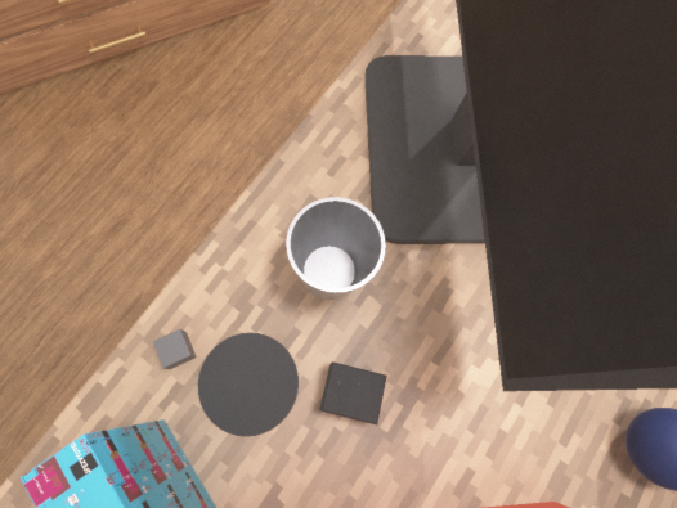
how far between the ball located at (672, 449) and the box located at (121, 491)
about 413 millimeters
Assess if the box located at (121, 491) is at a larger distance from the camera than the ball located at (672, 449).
no
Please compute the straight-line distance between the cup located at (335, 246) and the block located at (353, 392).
about 143 millimeters
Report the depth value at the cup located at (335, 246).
about 499 millimeters
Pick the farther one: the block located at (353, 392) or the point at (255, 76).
the point at (255, 76)
